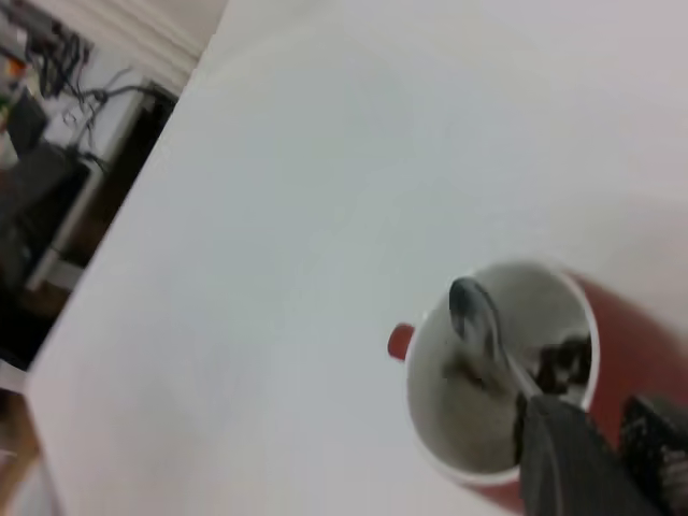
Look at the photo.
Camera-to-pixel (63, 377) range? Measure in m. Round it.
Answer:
~0.70 m
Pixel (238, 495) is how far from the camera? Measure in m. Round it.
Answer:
~0.43 m
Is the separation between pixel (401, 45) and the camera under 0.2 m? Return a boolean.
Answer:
false
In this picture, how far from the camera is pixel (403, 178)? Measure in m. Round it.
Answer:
~0.42 m
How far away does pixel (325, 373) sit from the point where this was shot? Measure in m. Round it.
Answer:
~0.41 m
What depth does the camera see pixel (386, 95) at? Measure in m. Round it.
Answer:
~0.46 m
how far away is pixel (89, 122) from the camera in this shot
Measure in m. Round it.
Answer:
~1.21 m
